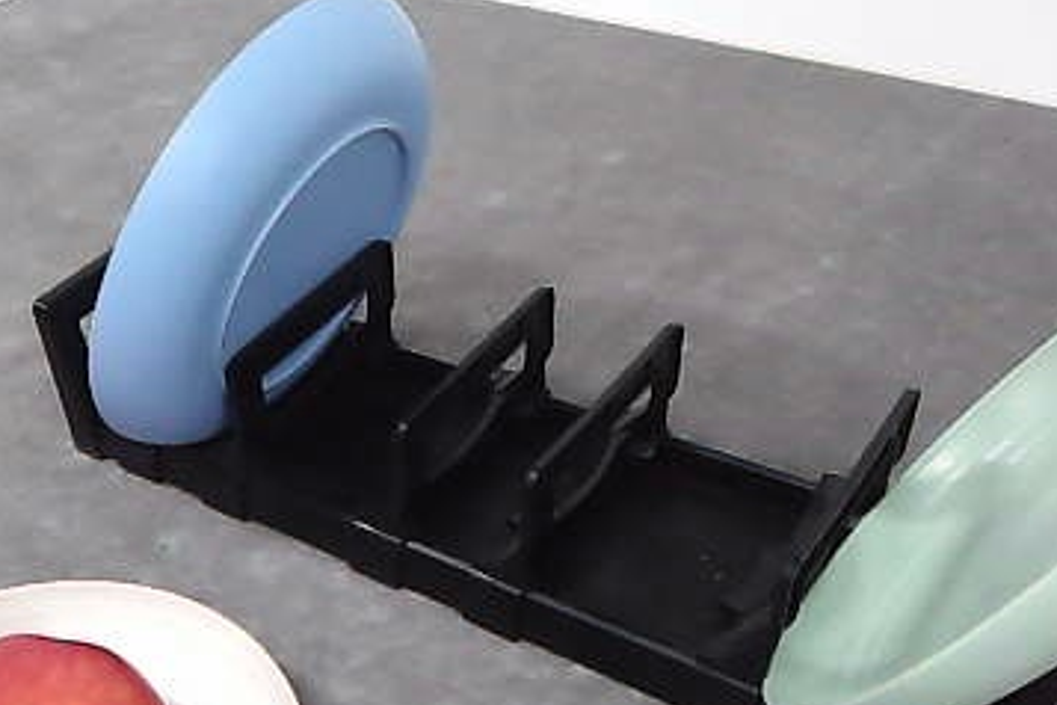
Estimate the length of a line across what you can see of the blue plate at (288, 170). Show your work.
Physical size ≈ 18.0 cm
Edges: (95, 392), (415, 34)
Size in the image = sqrt((415 - 95)^2 + (392 - 34)^2) = 480 px
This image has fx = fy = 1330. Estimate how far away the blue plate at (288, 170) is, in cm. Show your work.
Distance = focal length * physical size / size in the image = 1330 * 18.0 / 480 = 49.9 cm
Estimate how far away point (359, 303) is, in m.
0.582
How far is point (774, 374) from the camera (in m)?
0.588
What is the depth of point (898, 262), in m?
0.639
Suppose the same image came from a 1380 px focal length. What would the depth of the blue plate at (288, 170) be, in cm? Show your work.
Distance = focal length * physical size / size in the image = 1380 * 18.0 / 480 = 51.8 cm
